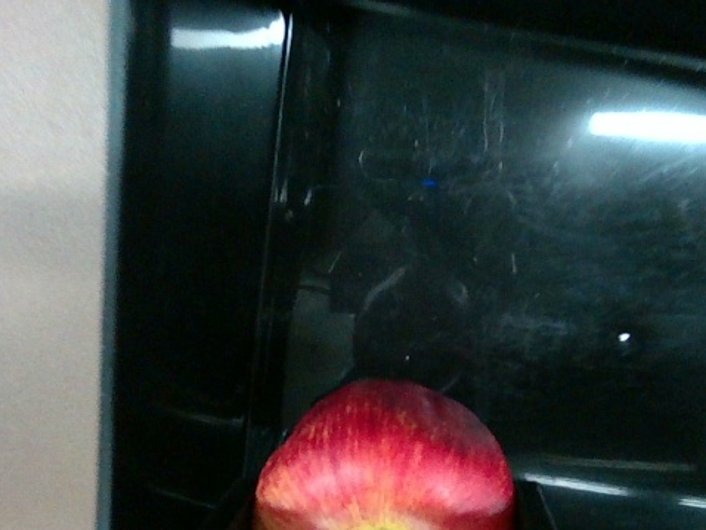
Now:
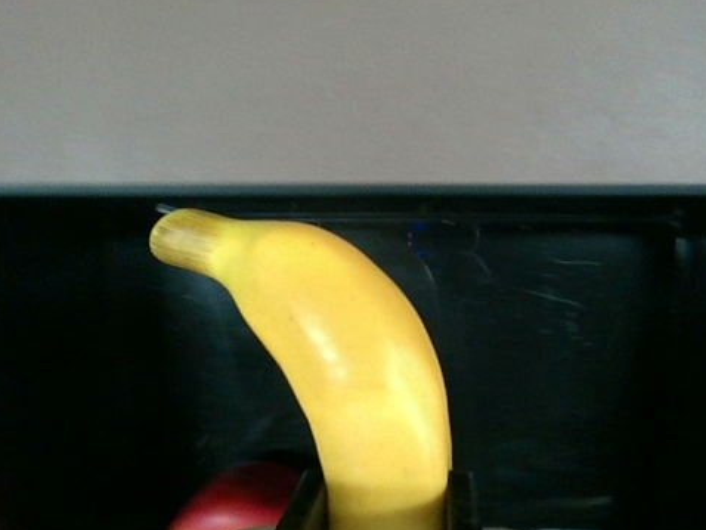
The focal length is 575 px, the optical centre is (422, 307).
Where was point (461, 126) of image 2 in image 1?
out of view
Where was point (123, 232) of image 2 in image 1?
[314, 6]
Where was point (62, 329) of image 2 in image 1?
[234, 122]
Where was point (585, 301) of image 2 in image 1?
out of view
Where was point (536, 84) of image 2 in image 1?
out of view
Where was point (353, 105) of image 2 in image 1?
out of view
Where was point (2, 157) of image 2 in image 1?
out of view
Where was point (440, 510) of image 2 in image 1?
on the gripper
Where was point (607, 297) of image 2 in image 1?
out of view
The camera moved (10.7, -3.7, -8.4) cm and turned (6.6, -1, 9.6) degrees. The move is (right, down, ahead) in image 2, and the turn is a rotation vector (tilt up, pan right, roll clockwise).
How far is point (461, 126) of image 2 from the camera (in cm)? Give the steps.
In image 1: out of view, so can't triangulate
Depth ≈ 29.0 cm
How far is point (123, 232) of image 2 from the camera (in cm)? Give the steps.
In image 1: (314, 6)
Lens distortion: small
Without the rotation = (314, 6) rotated by (-6.6, 1, -9.6) degrees = (289, 106)
Parallax in x = 289 − 123 = 166 px
Pixels from centre = 289 − 422 = -133 px
Depth = (focal length × move right − pixels from centre × move ahead) / parallax = (575 × 10.7 − (-133) × (-8.4)) / 166 = (6152.5 − 1117.2) / 166 = 5035.3 / 166 = 30.3 cm
